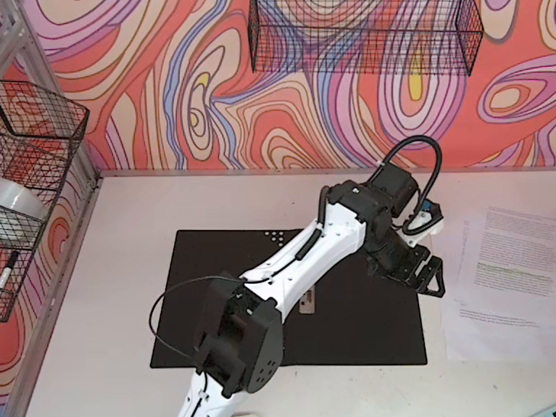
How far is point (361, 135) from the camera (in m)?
1.216
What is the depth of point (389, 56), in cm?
106.6
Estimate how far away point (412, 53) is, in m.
1.059
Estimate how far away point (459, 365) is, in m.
0.941
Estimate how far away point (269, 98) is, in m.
1.134
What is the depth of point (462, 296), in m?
1.023
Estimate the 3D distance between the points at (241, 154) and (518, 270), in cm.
65.9
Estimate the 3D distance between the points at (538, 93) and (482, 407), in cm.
66.8
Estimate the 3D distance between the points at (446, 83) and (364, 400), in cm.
66.2
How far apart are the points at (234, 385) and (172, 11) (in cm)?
70.9
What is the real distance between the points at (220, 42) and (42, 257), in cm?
55.6
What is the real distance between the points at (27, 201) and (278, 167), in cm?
61.0
